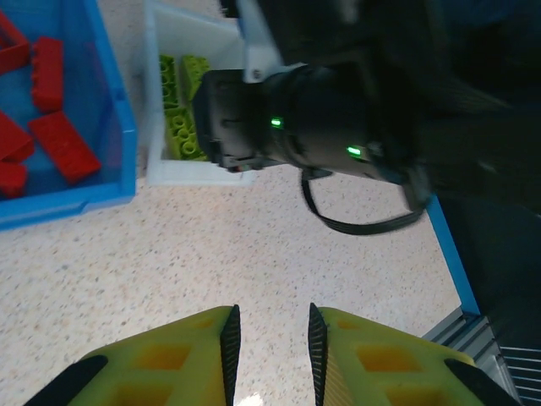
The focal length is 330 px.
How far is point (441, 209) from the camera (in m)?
0.657
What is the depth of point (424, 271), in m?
0.567
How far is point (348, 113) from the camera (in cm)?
13.5
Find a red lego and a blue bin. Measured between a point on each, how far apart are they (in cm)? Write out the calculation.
Red lego: pixel (76, 161), depth ≈ 30.5 cm
Blue bin: pixel (96, 105), depth ≈ 29.4 cm
Difference in the image plane ≈ 5.5 cm
Depth difference = 30.5 − 29.4 = 1.1 cm
Total distance = √(difference in the image plane² + depth difference²) = √(5.5² + 1.1²) = 5.6 cm
